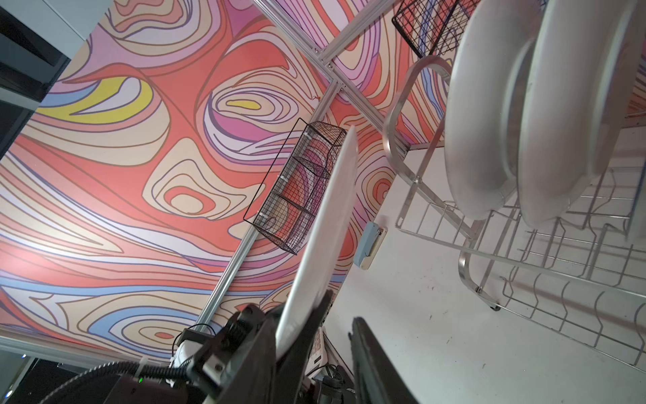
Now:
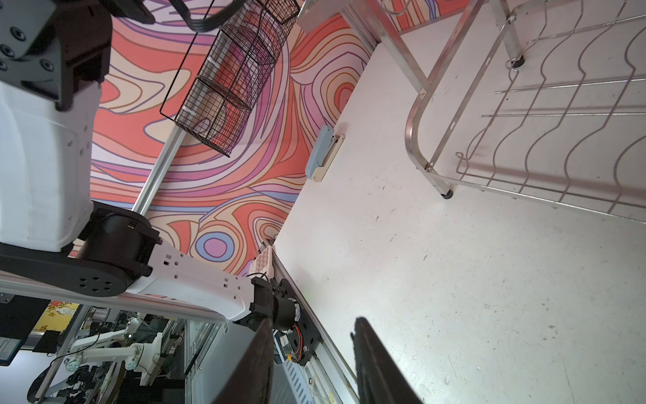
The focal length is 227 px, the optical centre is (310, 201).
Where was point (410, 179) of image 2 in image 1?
[457, 285]
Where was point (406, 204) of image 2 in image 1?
[457, 308]
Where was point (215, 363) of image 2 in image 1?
out of view
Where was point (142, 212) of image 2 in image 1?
[219, 298]
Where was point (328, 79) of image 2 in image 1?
[368, 177]
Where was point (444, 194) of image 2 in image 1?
[493, 307]
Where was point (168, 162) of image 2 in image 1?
[244, 254]
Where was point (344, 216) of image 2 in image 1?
[396, 309]
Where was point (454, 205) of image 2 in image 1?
[503, 318]
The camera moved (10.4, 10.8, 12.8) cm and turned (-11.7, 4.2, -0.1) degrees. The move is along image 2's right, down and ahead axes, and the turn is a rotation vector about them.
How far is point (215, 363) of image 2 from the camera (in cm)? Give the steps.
Match in image 1: out of view, so can't triangulate
Depth ~ 71.4 cm
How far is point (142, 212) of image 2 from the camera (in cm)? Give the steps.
Match in image 1: (219, 298)
Lens distortion: small
Corrected for the turn = (219, 298) rotated by (11.7, -4.2, 0.1) degrees = (205, 249)
Parallax in x = 205 - 142 = 63 px
Pixels from centre = 205 - 310 = -105 px
Depth = (focal length * move right - pixels from centre * move ahead) / parallax = (227 * 10.4 - (-105) * 12.8) / 63 = (2360.8 - (-1344)) / 63 = 3704.8 / 63 = 58.8 cm
